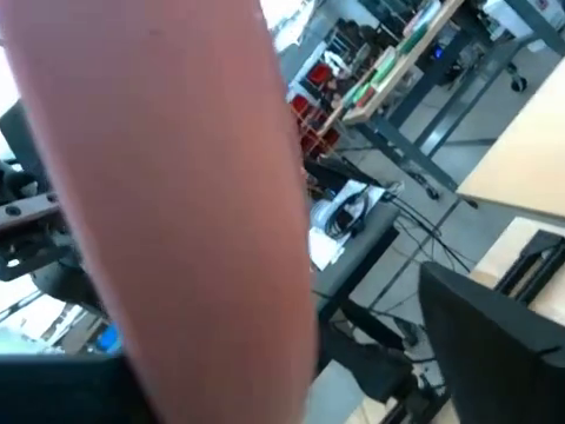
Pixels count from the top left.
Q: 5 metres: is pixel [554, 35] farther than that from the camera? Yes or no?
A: no
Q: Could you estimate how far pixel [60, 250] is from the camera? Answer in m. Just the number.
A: 0.23
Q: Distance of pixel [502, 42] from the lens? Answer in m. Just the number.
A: 2.91
